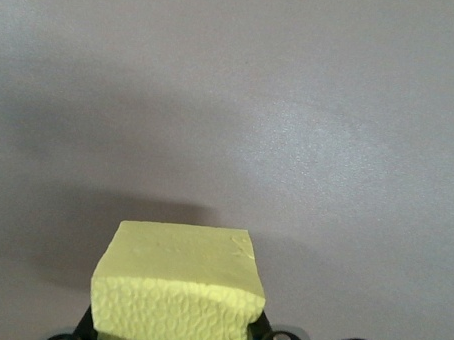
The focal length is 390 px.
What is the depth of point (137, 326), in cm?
12.0
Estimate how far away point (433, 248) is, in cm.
23.0
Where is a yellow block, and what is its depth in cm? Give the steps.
Position in the image: (177, 291)
Edges: (92, 311), (261, 311)
Span in pixels = 261 - 92 = 169 px
Real span ≈ 5.3 cm
Depth = focal length × real span / span in pixels = 390 × 5.3 / 169 = 12.2 cm
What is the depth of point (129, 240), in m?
0.145
